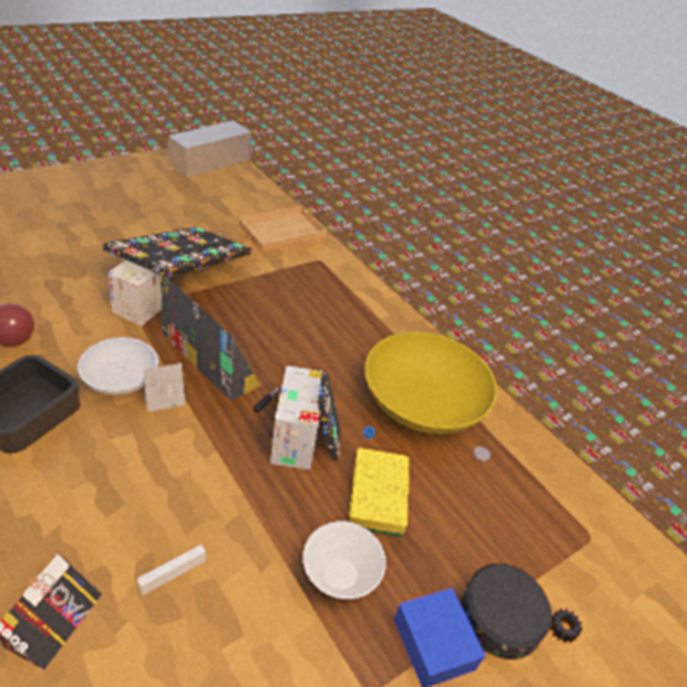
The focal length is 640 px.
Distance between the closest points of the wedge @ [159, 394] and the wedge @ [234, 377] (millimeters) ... 42
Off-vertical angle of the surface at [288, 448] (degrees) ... 0
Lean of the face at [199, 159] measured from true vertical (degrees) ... 0
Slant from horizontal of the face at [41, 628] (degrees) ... 42
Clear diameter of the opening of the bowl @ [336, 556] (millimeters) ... 79
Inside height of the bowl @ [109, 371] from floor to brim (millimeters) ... 22
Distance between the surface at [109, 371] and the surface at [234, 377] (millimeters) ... 166
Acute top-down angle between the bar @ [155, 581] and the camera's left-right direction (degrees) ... 37
